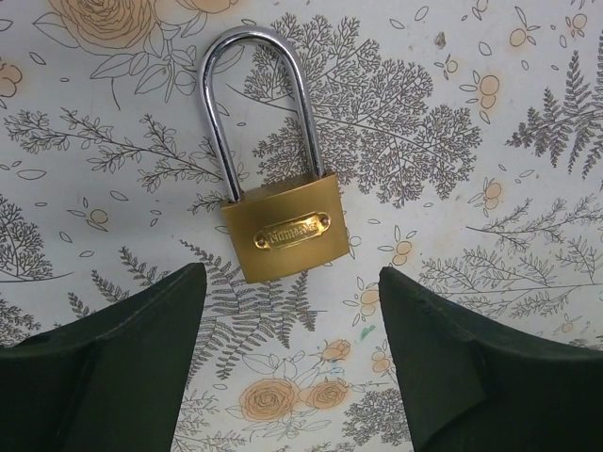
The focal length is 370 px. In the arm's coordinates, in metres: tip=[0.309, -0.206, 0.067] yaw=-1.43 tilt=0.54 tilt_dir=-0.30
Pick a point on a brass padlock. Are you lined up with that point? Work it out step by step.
Brass padlock: at (285, 225)
Going straight down, the gripper lands at: (274, 241)
Error right in the image ≈ 0.005 m
Error up in the image ≈ 0.008 m
Image right, in the arm's axes = (cos(yaw), sin(yaw)) = (cos(-1.43), sin(-1.43)) = (0.140, -0.990)
Image up, in the arm's axes = (-sin(yaw), cos(yaw)) = (0.990, 0.140)
Move = error right · image right + error up · image up = 0.005 · (0.140, -0.990) + 0.008 · (0.990, 0.140) = (0.009, -0.004) m
New position = tip + move = (0.309, -0.206) + (0.009, -0.004) = (0.318, -0.210) m
Distance to move = √(0.009² + (-0.004)²) = 0.010 m
Lined up (within 0.02 m)? 0.010 < 0.02, so yes
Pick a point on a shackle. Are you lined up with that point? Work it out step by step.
Shackle: at (260, 35)
Going straight down, the gripper lands at: (274, 241)
Error right in the image ≈ -0.002 m
Error up in the image ≈ 0.090 m
Image right, in the arm's axes = (cos(yaw), sin(yaw)) = (cos(-1.43), sin(-1.43)) = (0.140, -0.990)
Image up, in the arm's axes = (-sin(yaw), cos(yaw)) = (0.990, 0.140)
Move = error right · image right + error up · image up = -0.002 · (0.140, -0.990) + 0.090 · (0.990, 0.140) = (0.089, 0.015) m
New position = tip + move = (0.309, -0.206) + (0.089, 0.015) = (0.398, -0.191) m
Distance to move = √(0.089² + 0.015²) = 0.090 m
Lined up (within 0.02 m)? 0.090 ≥ 0.02, so no
